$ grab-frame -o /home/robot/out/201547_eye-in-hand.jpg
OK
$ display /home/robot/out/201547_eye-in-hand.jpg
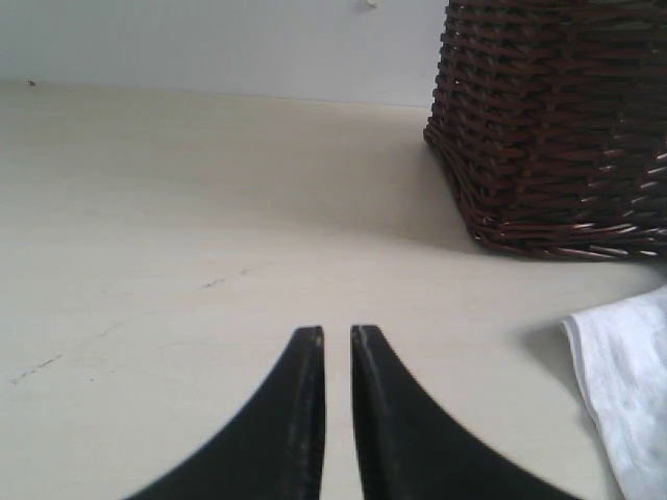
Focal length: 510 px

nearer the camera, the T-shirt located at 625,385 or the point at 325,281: T-shirt located at 625,385
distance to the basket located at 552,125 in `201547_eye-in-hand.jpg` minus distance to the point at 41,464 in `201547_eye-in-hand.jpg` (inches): 4
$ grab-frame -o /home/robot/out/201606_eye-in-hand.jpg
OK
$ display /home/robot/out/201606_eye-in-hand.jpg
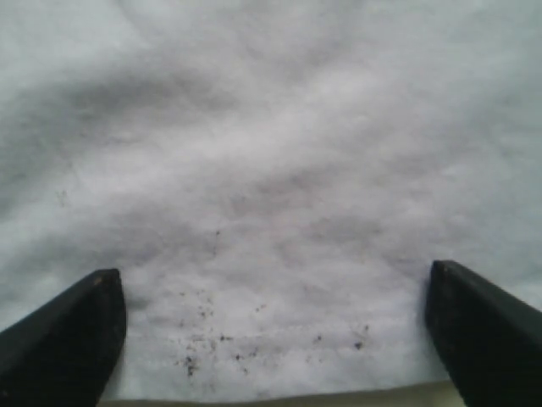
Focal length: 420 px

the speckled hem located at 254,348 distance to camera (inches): 5
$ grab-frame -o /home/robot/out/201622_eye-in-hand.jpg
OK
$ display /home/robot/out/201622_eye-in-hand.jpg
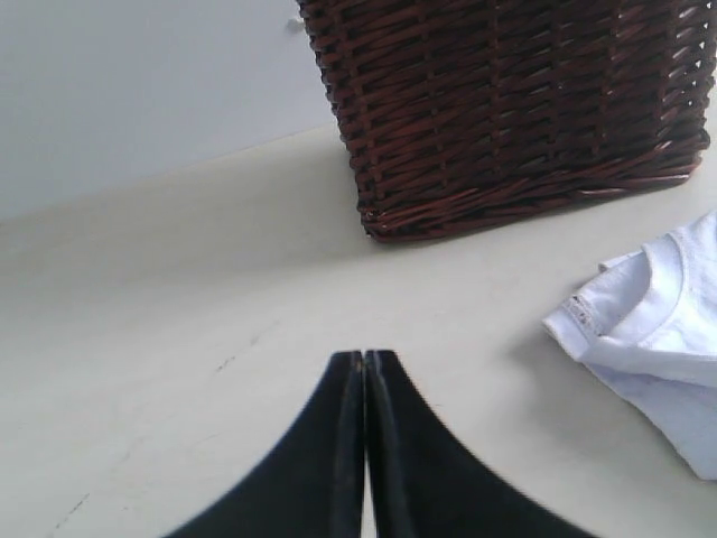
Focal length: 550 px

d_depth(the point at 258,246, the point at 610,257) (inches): 4
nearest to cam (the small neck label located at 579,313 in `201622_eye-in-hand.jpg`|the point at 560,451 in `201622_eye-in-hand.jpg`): point at 560,451 in `201622_eye-in-hand.jpg`
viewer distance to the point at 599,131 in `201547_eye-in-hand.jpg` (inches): 14
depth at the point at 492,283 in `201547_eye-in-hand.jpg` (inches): 15
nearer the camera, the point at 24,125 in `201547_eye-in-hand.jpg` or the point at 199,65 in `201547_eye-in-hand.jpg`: point at 24,125 in `201547_eye-in-hand.jpg`
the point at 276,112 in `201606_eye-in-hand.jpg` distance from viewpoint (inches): 5
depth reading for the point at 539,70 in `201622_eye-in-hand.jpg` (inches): 15
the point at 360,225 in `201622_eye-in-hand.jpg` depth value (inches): 19
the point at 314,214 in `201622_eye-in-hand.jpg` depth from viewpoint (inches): 20
